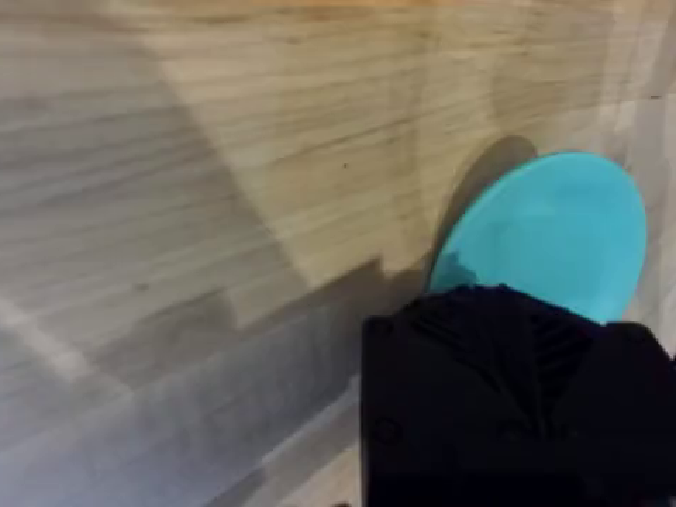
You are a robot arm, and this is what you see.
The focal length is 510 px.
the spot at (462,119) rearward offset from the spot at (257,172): 0.060 metres
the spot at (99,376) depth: 0.110 metres
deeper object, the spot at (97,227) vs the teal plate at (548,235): The teal plate at (548,235)
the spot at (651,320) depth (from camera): 0.587 metres
